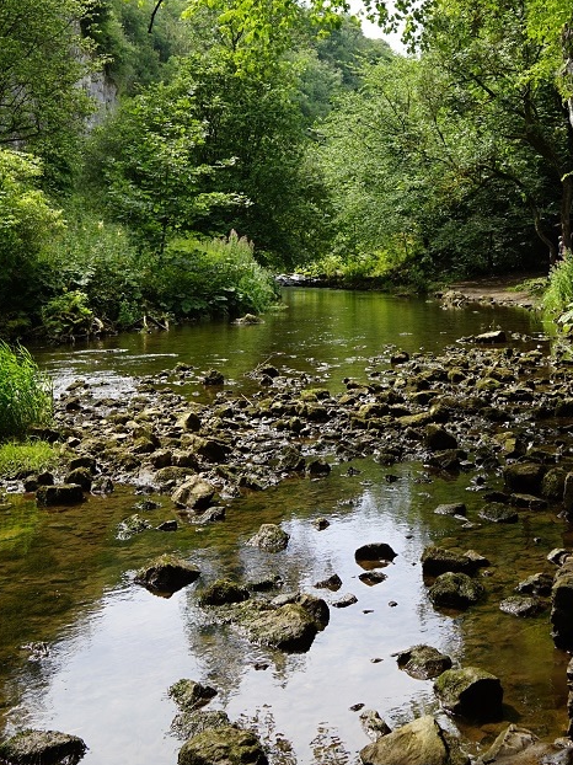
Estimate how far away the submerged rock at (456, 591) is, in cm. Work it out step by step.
Edge pixels: (428, 593), (485, 593)
Physical size ≈ 31.8 cm
Size in pixels = 485 - 428 = 57 px
Focal length ≈ 810 px
Depth = focal length * physical size / size in pixels = 810 * 31.8 / 57 = 451.9 cm
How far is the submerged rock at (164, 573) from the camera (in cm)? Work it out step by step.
Edge pixels: (135, 581), (200, 572)
Physical size ≈ 38.3 cm
Size in pixels = sqrt((200 - 135)^2 + (581 - 572)^2) = 66 px
Depth = focal length * physical size / size in pixels = 810 * 38.3 / 66 = 470.0 cm
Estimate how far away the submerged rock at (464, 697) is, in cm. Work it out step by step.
Edge pixels: (433, 691), (503, 691)
Physical size ≈ 29.5 cm
Size in pixels = 503 - 433 = 70 px
Depth = focal length * physical size / size in pixels = 810 * 29.5 / 70 = 341.4 cm
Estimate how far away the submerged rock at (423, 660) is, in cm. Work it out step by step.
Edge pixels: (396, 662), (452, 662)
Physical size ≈ 26.5 cm
Size in pixels = 452 - 396 = 56 px
Depth = focal length * physical size / size in pixels = 810 * 26.5 / 56 = 383.3 cm
